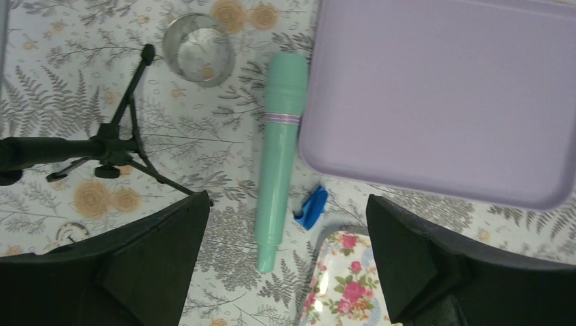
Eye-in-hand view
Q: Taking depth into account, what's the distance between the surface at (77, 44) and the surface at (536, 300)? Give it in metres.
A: 0.429 metres
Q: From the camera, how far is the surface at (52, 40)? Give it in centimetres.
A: 32.9 centimetres
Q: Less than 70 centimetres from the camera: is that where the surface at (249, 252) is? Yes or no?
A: yes
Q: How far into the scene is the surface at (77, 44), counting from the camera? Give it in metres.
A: 0.328 metres
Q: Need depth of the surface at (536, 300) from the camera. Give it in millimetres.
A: 50 millimetres
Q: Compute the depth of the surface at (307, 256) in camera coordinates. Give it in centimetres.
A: 34.3 centimetres
